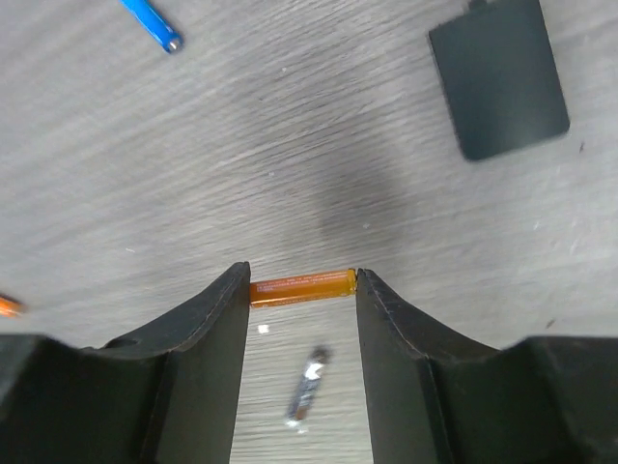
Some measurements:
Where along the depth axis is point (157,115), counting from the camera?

20.3 centimeters

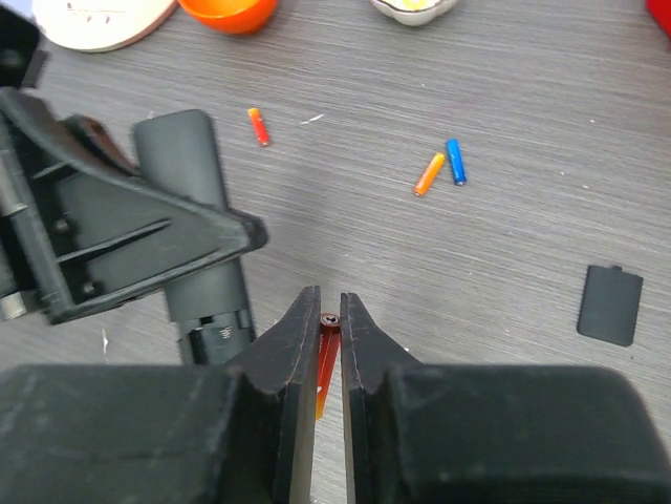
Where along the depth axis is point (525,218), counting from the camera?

34.6 centimeters

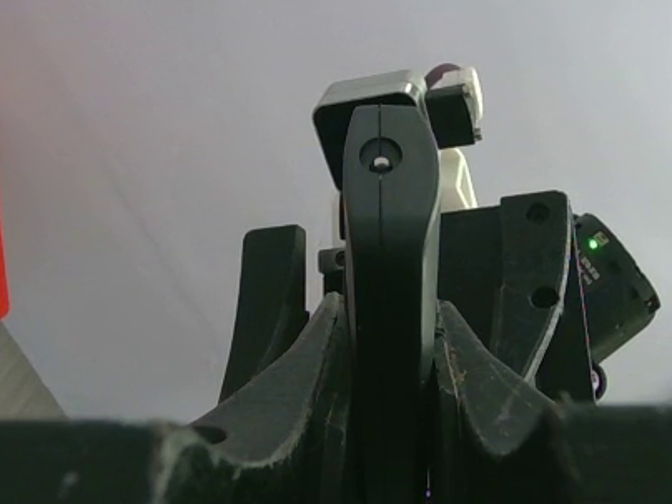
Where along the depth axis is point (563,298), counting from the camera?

19.0 centimeters

